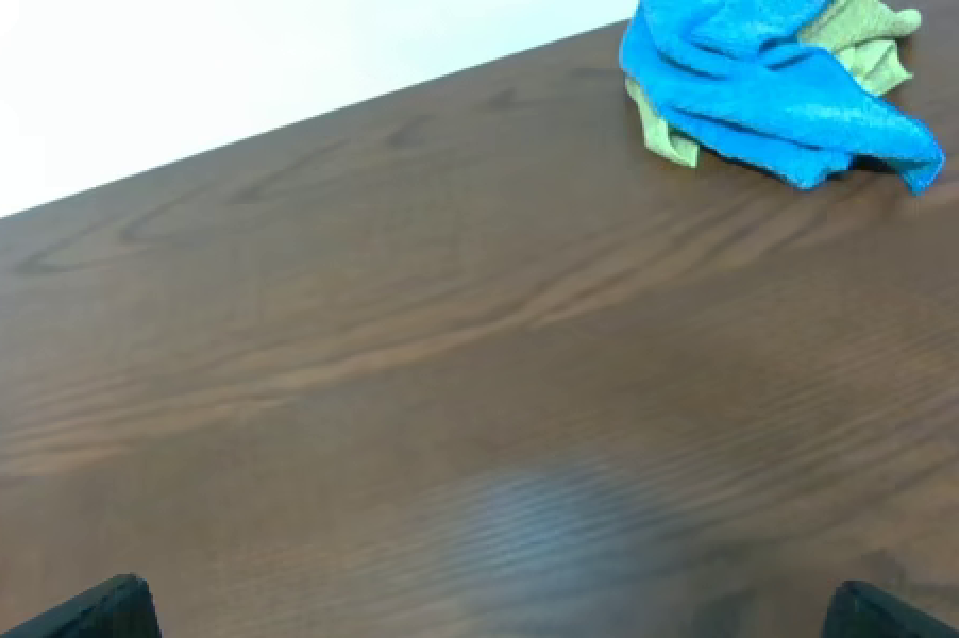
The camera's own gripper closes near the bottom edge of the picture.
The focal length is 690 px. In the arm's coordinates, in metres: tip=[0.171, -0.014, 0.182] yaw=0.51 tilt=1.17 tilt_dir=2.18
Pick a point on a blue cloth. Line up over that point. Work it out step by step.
Blue cloth: pixel (753, 92)
Where the gripper would land: below the picture
Gap right in the picture ≈ 0.138 m
Gap up in the picture ≈ 0.382 m
Picture right, in the arm's axes = (cos(yaw), sin(yaw)) = (cos(0.51), sin(0.51)) = (0.873, 0.488)
Picture up, in the arm's axes = (-sin(yaw), cos(yaw)) = (-0.488, 0.873)
Move = gap right * picture right + gap up * picture up = 0.138 * (0.873, 0.488) + 0.382 * (-0.488, 0.873) = (-0.066, 0.401) m
New position = tip + move = (0.171, -0.014) + (-0.066, 0.401) = (0.105, 0.387) m
Distance to move = sqrt((-0.066)^2 + 0.401^2) = 0.406 m
Lined up before moving (within 0.02 m)? 0.406 >= 0.02, so no
